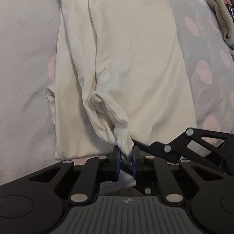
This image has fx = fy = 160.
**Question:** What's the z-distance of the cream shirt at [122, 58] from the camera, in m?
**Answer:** about 0.237 m

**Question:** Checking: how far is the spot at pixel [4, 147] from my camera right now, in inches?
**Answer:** about 6.6 in

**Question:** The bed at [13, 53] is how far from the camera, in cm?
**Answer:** about 18.1 cm

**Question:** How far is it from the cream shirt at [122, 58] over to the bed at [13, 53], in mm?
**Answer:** about 165 mm

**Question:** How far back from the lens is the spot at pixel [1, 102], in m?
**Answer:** about 0.171 m

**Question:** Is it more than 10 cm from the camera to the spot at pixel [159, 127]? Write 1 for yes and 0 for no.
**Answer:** 1

